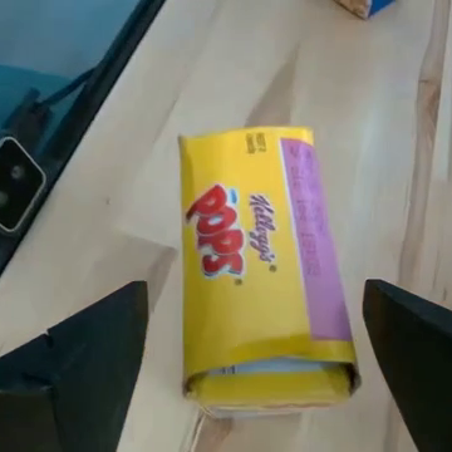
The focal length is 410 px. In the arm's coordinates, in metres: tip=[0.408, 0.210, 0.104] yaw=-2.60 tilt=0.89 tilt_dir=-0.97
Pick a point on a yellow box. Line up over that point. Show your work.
Yellow box: at (261, 266)
Spot straight below the gripper: (263, 296)
Offset right in the image: about 0.000 m
Offset up in the image: about 0.000 m
Image right, in the arm's axes = (cos(yaw), sin(yaw)) = (cos(-2.60), sin(-2.60)) = (-0.857, -0.516)
Image up, in the arm's axes = (-sin(yaw), cos(yaw)) = (0.516, -0.857)
Move = offset right * image right + offset up * image up = 0.000 * (-0.857, -0.516) + 0.000 * (0.516, -0.857) = (0.000, 0.000) m
New position = tip + move = (0.408, 0.210) + (0.000, 0.000) = (0.408, 0.210) m
Length of the move = sqrt(0.000^2 + 0.000^2) = 0.000 m
Lined up to begin with (within 0.02 m)? 0.000 < 0.02, so yes
